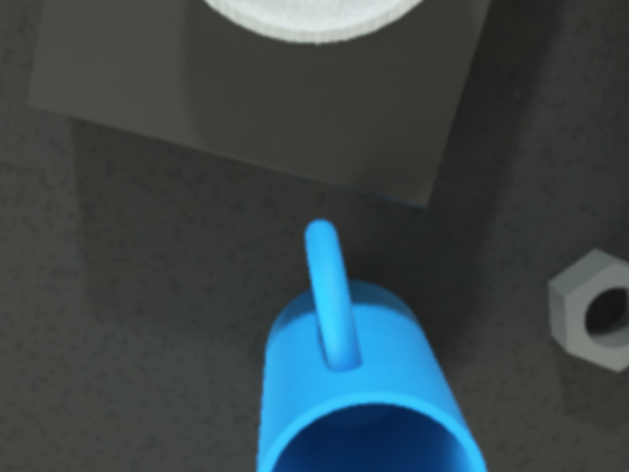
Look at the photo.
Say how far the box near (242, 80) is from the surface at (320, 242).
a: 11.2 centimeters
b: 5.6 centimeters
b
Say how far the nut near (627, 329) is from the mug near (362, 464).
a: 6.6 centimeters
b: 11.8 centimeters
b
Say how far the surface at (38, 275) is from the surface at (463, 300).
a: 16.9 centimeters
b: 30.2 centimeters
a
